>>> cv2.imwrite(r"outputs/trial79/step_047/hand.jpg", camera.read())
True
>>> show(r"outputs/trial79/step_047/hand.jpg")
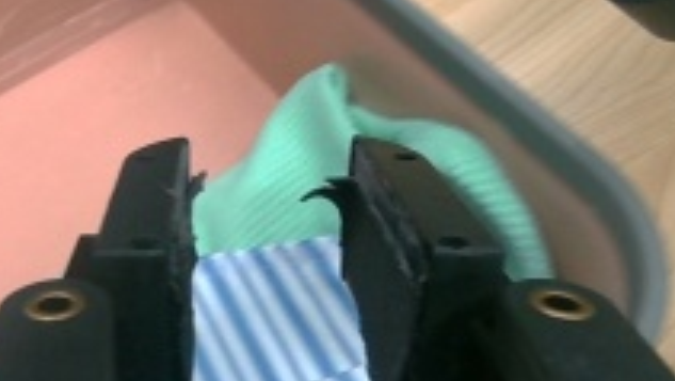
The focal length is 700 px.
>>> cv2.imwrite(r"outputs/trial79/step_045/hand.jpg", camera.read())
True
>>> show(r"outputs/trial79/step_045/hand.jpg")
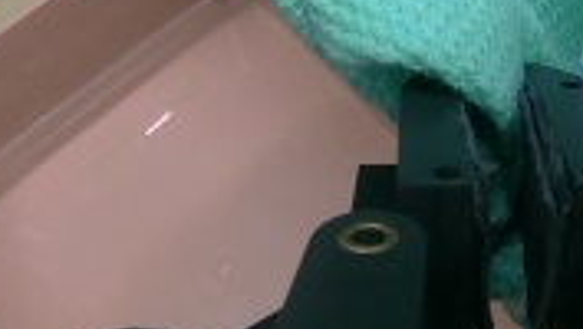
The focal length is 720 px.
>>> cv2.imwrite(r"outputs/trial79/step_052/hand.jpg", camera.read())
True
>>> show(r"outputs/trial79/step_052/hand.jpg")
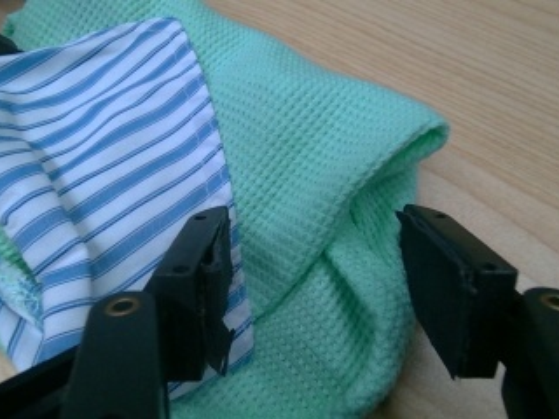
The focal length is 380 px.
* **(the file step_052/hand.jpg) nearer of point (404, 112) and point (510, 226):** Point (404, 112).
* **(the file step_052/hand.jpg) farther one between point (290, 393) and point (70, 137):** Point (70, 137).
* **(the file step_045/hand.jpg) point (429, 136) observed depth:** 8.5 centimetres.
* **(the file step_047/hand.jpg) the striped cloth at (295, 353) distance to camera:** 20.0 centimetres.
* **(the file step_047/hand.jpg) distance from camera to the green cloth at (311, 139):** 21.3 centimetres.
